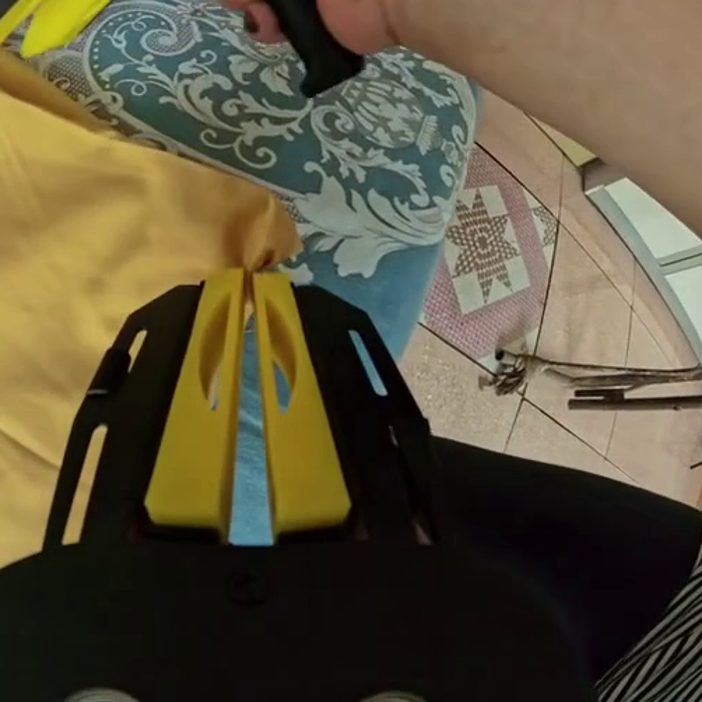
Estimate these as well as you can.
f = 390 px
closer to camera: the surface at x=561, y=195 or the surface at x=288, y=118? -> surface at x=288, y=118
How far into the scene is the surface at x=276, y=136, counting from the camera in millimetres? A rough figure will do. -> 314
The surface at x=529, y=259 or the surface at x=362, y=182: which one is nearer the camera? -> surface at x=362, y=182
How far off is the surface at x=228, y=73 from whoever took this picture in millimetres? A rough figure will do. -> 298
Find the depth of the surface at x=49, y=127. I need it in millimetres. A rough figure will do. -> 194
Measure how far the surface at x=529, y=259 and the surface at x=276, y=136 are from each other. I need it in millimetres. A rough figure will do. -> 1563
Distance of the surface at x=49, y=127 relative to the surface at x=561, y=195 in millimetres? A rough figure will do. -> 2162
Can you measure the surface at x=288, y=118 to the surface at x=362, y=182 in millimetres? A rough figure will do. -> 93
